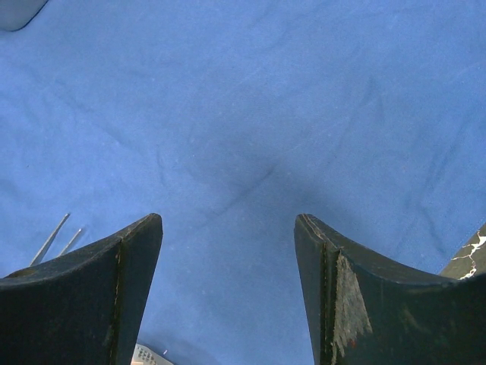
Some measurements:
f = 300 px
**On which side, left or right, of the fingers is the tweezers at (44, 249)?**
left

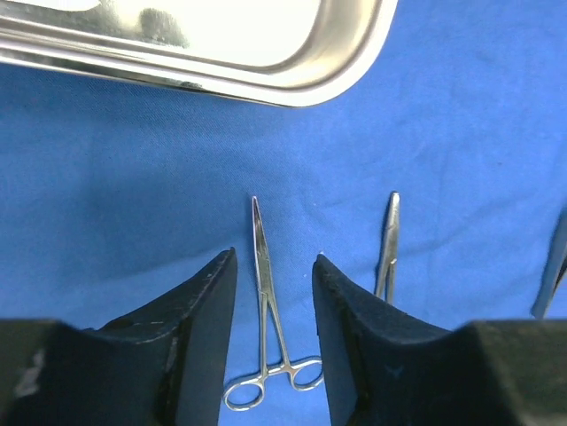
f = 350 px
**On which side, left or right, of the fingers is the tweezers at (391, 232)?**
right

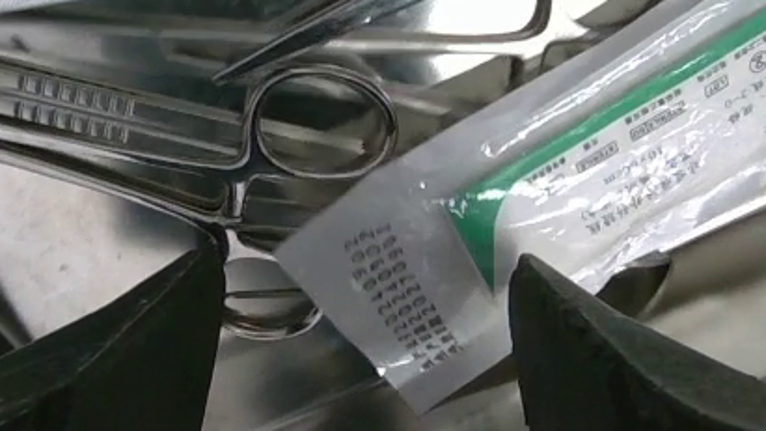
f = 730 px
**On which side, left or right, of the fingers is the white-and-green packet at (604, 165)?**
right

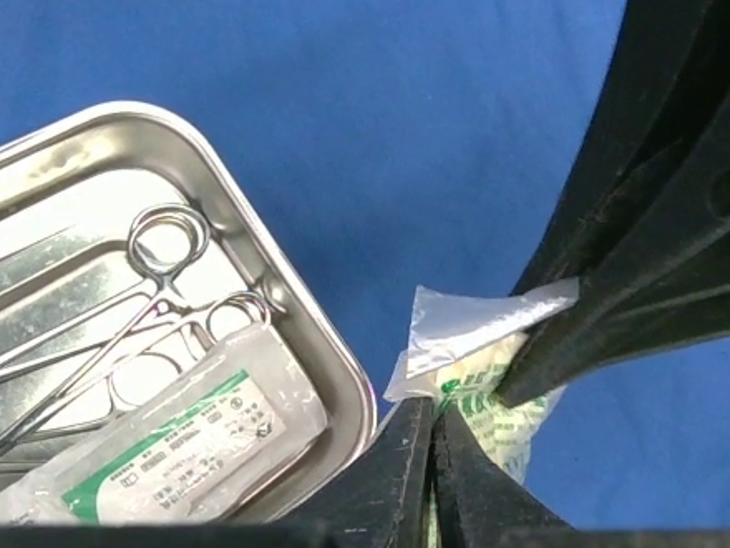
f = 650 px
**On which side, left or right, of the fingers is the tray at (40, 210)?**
left

